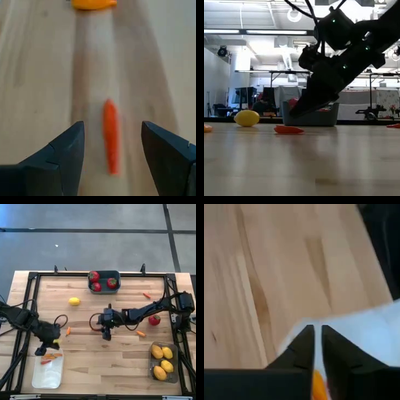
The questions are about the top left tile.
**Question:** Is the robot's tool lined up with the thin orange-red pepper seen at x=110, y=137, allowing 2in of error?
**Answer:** Yes

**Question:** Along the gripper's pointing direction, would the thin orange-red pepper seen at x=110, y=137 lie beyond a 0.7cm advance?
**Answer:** Yes

